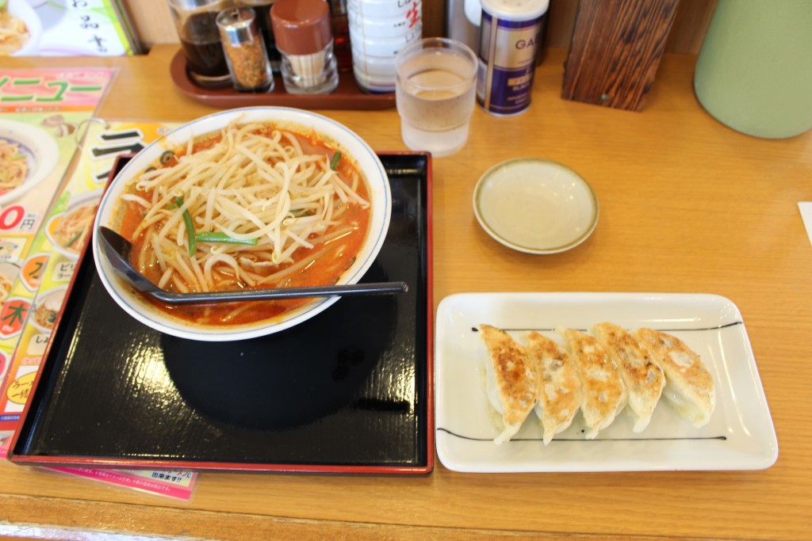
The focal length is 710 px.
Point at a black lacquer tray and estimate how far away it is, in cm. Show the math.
Location: (252, 382)
Opposite edges: (19, 432), (431, 337)
Span in pixels = sqrt((431 - 19)**2 + (432 - 337)**2) = 423 px
Physical span ~ 28.4 cm
Distance from the camera = focal length * physical span / span in pixels = 710 * 28.4 / 423 = 47.7 cm
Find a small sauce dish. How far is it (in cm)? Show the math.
Location: (535, 206)
Opposite edges: (473, 193), (597, 217)
Span in pixels = sqrt((597 - 473)**2 + (217 - 193)**2) = 126 px
Physical span ~ 9.8 cm
Distance from the camera = focal length * physical span / span in pixels = 710 * 9.8 / 126 = 55.2 cm
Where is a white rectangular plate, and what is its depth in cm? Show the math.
Location: (617, 441)
Opposite edges: (434, 375), (766, 400)
Span in pixels = sqrt((766 - 434)**2 + (400 - 375)**2) = 333 px
Physical span ~ 21.5 cm
Distance from the camera = focal length * physical span / span in pixels = 710 * 21.5 / 333 = 45.8 cm
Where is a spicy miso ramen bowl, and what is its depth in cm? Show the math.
Location: (204, 214)
Opposite edges: (97, 263), (386, 182)
Span in pixels = sqrt((386 - 97)**2 + (263 - 182)**2) = 300 px
Physical span ~ 21.5 cm
Distance from the camera = focal length * physical span / span in pixels = 710 * 21.5 / 300 = 50.9 cm
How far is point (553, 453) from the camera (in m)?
0.440
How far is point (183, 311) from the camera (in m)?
0.463
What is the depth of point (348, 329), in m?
0.499
